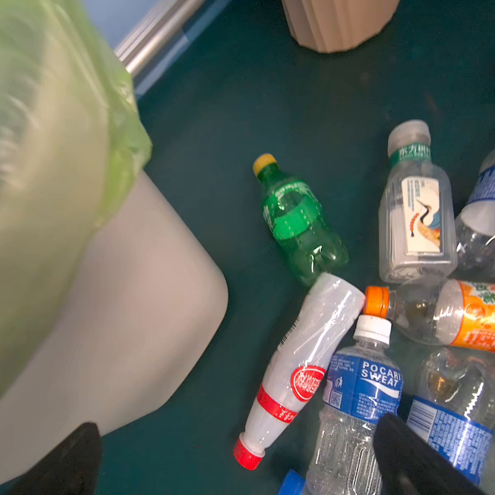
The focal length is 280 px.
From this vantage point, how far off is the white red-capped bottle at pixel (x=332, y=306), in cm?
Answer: The depth is 27cm.
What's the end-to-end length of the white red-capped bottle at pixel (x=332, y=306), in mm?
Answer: I'd say 203mm.
